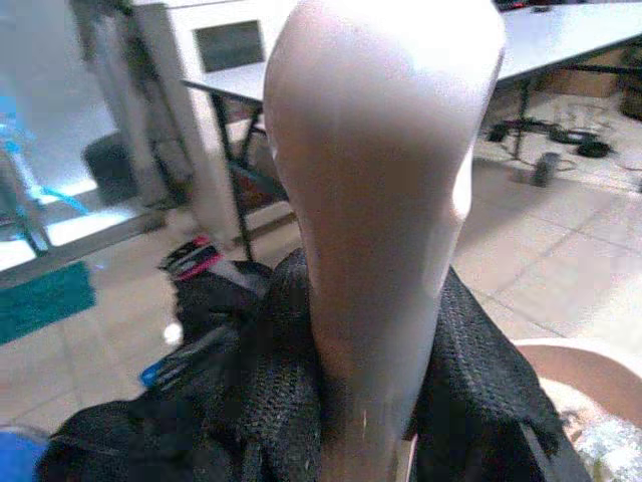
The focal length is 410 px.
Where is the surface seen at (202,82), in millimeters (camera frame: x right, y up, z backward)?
(-274, 359, -922)

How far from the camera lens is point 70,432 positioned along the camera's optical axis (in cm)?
57.5

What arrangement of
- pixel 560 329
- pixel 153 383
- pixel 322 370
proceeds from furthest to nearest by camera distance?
pixel 560 329
pixel 153 383
pixel 322 370

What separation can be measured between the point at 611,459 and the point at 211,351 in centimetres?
64.5

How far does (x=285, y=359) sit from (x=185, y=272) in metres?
0.901

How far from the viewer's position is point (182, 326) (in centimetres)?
88.6

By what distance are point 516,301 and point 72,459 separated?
1.045 metres

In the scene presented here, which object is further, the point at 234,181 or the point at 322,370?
the point at 234,181

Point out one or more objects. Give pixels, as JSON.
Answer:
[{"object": "pale broom handle", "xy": [376, 202]}]

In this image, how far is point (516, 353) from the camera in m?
0.064

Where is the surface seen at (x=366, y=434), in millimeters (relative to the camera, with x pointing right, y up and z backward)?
(7, -32, -68)

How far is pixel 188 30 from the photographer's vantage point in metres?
1.195

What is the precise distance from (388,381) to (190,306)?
881 millimetres

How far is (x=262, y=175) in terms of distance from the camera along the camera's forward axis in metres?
0.976

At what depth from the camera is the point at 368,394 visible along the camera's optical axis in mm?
63

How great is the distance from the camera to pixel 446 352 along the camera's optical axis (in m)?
0.063

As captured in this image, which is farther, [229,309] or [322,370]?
[229,309]

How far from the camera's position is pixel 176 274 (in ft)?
2.977
